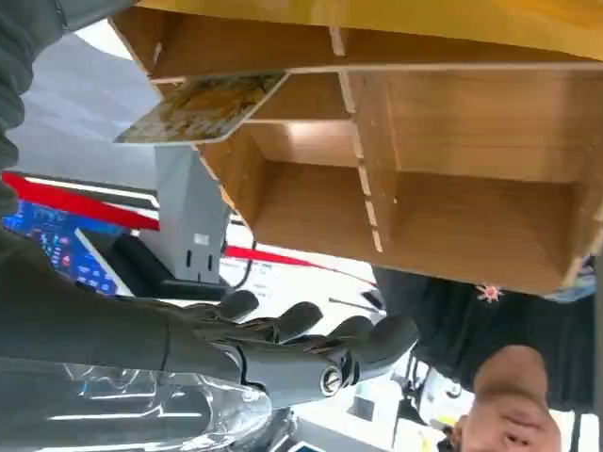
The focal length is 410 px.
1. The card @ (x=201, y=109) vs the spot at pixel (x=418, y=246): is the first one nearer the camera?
Yes.
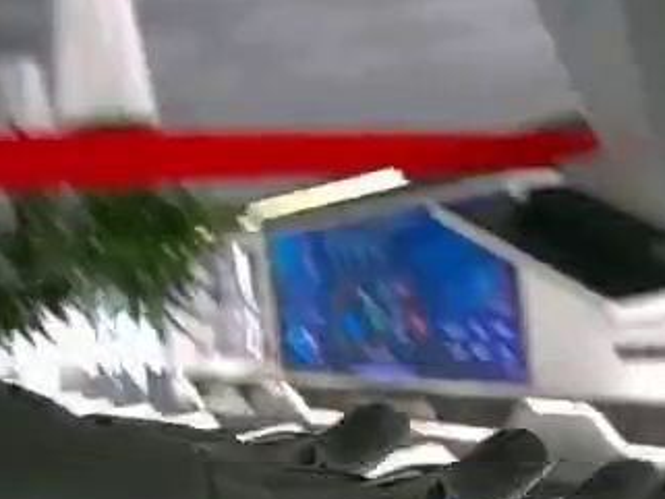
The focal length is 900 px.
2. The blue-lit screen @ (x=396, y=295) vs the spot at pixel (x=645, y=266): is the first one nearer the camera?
No.
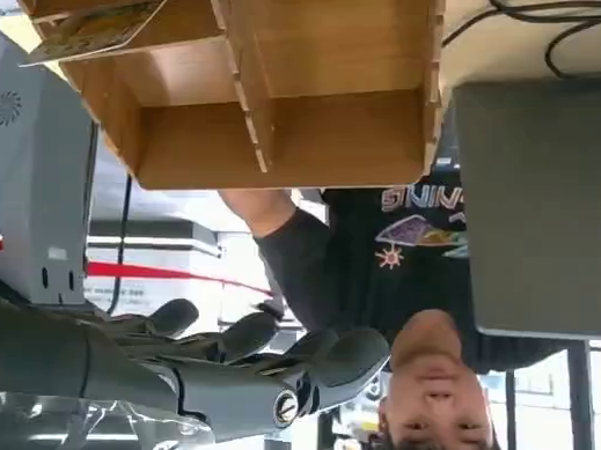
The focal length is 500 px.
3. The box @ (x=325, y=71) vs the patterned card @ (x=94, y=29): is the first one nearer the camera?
No.
